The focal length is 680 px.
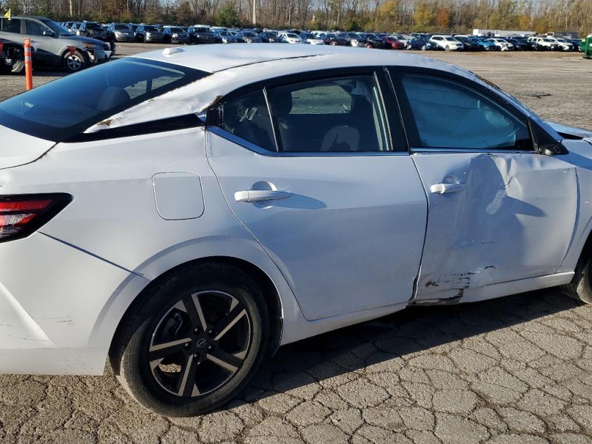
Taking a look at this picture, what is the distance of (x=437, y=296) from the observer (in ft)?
12.6

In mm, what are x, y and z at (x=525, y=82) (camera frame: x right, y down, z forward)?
(8624, -5264, 26243)

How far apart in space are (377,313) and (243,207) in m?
1.10

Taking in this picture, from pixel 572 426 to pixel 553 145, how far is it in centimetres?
170

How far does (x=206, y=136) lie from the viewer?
3.02m

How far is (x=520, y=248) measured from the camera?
13.4ft

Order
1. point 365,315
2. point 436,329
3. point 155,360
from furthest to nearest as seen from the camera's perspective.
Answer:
point 436,329 > point 365,315 > point 155,360

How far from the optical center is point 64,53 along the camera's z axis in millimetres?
20736

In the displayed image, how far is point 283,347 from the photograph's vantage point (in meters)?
3.96

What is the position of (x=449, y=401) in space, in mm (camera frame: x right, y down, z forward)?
(767, 899, 3470)

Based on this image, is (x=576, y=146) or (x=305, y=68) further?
(x=576, y=146)

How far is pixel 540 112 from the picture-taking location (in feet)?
52.8

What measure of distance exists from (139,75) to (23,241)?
4.07 feet

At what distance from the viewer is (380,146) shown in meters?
3.56

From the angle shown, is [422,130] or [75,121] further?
[422,130]

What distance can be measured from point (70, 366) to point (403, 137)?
200 centimetres

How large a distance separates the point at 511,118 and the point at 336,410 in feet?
6.69

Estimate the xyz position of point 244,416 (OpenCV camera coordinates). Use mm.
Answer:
(-245, 918, 3208)

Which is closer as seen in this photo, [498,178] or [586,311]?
[498,178]

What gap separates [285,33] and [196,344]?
65307mm

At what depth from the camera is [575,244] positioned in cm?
440

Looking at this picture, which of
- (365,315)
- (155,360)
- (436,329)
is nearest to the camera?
(155,360)

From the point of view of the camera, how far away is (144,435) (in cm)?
301
